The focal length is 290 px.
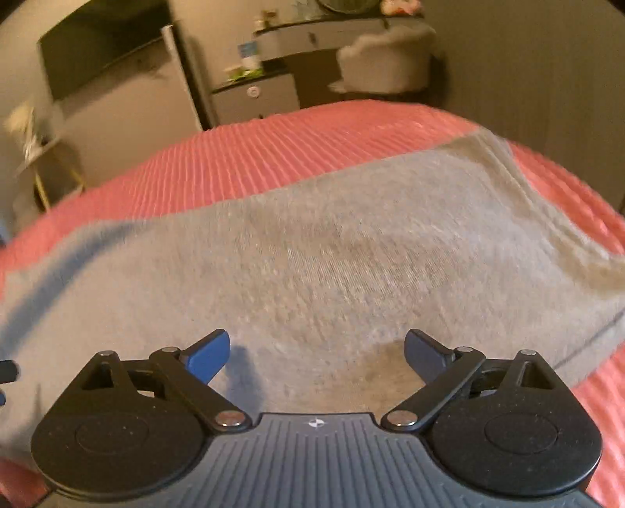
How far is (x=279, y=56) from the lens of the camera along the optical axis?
3.614 ft

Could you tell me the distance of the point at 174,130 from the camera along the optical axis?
1563mm

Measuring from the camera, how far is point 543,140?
0.691 meters

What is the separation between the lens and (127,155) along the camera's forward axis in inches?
61.73

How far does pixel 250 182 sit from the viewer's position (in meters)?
0.310

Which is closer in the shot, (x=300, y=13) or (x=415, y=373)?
(x=415, y=373)

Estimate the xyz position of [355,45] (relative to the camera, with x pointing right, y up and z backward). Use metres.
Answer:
(0.146, 0.878, -0.944)

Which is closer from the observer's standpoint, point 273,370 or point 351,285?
point 273,370

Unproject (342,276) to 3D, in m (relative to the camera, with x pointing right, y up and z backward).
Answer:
(0.015, -0.009, -0.182)

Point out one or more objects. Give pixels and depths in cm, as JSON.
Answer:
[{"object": "grey pants", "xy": [332, 254], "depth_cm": 19.5}, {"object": "dresser", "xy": [258, 94], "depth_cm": 118.0}]

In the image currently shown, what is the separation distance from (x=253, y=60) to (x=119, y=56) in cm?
86.2

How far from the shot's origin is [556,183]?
0.781ft

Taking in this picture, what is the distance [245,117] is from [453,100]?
991mm

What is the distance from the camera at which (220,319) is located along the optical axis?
174mm

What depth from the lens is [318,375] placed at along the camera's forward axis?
140mm

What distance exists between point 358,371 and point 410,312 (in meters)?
0.045

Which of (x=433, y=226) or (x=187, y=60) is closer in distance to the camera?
(x=433, y=226)

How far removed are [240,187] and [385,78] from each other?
1.058 meters
